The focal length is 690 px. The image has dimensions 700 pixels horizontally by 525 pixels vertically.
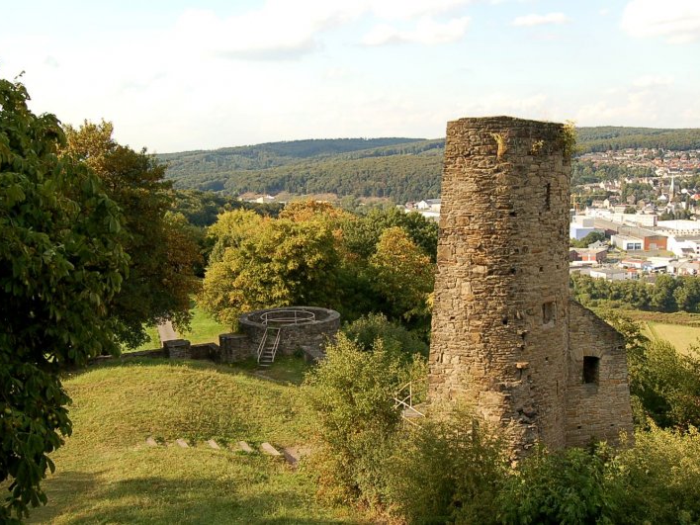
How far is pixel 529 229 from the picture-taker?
35.6 ft

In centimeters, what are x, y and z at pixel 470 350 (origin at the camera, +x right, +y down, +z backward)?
(193, 141, -1109)

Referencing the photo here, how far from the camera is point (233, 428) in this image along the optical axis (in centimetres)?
1691

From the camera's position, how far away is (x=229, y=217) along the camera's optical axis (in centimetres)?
5508

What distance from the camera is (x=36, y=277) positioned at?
23.3 ft

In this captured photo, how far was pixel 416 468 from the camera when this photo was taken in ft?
34.4

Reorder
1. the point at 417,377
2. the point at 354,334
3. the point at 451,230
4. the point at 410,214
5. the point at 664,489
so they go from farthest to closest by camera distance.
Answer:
1. the point at 410,214
2. the point at 354,334
3. the point at 417,377
4. the point at 451,230
5. the point at 664,489

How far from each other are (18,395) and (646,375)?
55.0 feet

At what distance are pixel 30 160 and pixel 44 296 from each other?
1.57 m

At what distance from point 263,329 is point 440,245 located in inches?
576

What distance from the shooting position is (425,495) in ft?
34.0

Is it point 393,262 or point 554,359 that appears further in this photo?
point 393,262

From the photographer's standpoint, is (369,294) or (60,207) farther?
(369,294)

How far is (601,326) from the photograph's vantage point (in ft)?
42.9

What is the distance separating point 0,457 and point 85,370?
1550 cm

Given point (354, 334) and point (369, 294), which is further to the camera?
point (369, 294)

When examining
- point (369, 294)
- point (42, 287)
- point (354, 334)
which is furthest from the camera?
point (369, 294)

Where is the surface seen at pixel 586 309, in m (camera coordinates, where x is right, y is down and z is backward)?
(4.47, 0.89, -13.00)

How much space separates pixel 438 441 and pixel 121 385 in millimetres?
11812

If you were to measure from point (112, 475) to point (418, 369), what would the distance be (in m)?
6.48

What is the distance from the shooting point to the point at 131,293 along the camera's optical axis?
22.4 m

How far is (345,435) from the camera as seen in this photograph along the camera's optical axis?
12.8 m

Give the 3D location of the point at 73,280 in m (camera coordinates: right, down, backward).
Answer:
(-2.95, 0.19, -7.43)
